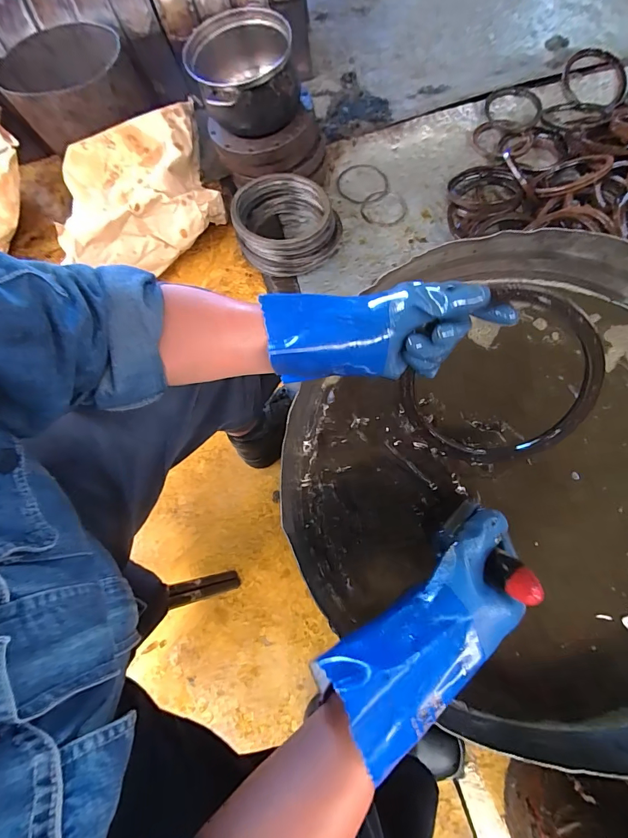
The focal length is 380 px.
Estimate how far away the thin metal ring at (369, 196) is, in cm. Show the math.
Edge pixels: (335, 184), (389, 184)
True size ~ 14.3 cm
Size in pixels = 389 - 335 = 54 px
Distance from the camera = focal length * true size / size in pixels = 380 * 14.3 / 54 = 100.6 cm
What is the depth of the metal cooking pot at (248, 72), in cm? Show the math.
Edge pixels: (243, 7), (243, 137)
True size ~ 29.2 cm
Size in pixels = 137 - 7 = 130 px
Distance from the camera = focal length * true size / size in pixels = 380 * 29.2 / 130 = 85.4 cm
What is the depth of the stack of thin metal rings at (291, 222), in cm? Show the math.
Edge pixels: (232, 225), (342, 226)
True size ~ 25.5 cm
Size in pixels = sqrt((342 - 232)**2 + (226 - 225)**2) = 110 px
Distance from the camera = focal length * true size / size in pixels = 380 * 25.5 / 110 = 88.1 cm
